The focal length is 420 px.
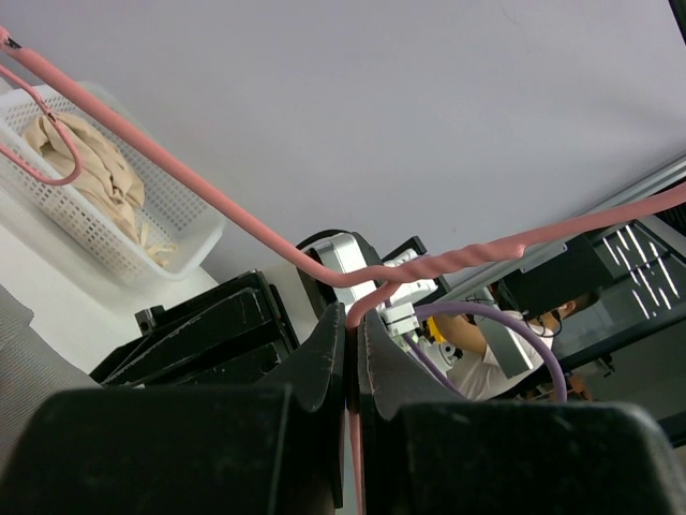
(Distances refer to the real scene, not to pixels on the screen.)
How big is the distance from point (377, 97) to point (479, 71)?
0.578 feet

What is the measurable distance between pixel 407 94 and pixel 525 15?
0.713ft

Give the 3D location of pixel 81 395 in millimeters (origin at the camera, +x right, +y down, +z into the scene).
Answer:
(-23, 12, 35)

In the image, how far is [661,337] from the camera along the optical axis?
4196 mm

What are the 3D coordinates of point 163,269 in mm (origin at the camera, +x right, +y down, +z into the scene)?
(-283, 18, 637)

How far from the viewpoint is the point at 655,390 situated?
3.946m

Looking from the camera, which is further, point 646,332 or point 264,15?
point 646,332

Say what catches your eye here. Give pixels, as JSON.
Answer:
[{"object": "pink wire", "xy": [215, 197]}]

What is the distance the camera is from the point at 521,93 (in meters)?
0.717

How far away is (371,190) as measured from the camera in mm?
821

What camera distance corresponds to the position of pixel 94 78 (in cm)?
75.0

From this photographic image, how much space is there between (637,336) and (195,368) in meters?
5.169

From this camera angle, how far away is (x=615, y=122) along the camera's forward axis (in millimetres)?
731

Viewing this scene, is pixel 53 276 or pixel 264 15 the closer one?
pixel 53 276

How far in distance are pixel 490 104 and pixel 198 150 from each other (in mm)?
545

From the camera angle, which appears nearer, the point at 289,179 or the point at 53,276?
the point at 53,276

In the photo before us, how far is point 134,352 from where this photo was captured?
0.753 ft

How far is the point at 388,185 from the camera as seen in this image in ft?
2.666
